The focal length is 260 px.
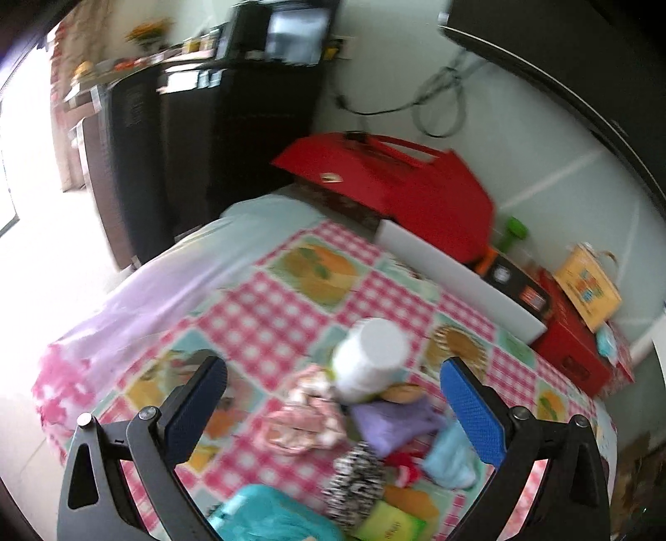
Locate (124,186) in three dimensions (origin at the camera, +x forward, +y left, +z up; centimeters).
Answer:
(38.5, 44.8, 21.7)

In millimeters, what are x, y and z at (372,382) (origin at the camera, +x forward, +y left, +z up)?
(208, -35, -83)

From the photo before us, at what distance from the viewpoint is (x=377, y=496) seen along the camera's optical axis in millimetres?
177

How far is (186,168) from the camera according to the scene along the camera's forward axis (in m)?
0.619

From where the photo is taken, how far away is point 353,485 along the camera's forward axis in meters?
0.179

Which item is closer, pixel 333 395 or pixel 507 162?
pixel 333 395

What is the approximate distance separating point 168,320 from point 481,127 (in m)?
0.787

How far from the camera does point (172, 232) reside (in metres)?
0.577

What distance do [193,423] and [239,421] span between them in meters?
0.179

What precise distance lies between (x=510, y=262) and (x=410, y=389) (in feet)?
1.063

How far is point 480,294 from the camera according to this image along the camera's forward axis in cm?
43.5

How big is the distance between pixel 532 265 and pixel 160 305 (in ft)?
2.919

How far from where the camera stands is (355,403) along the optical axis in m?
0.243

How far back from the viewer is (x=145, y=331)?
24.2 centimetres

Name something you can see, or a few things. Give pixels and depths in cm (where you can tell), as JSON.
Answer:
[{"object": "white-capped bottle", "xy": [371, 358], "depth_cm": 19.3}, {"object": "green packet", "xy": [391, 527]}]

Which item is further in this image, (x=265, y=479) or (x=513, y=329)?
(x=513, y=329)

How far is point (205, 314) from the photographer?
0.924ft

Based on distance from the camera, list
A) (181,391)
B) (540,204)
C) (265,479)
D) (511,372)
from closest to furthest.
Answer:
(181,391) < (265,479) < (511,372) < (540,204)
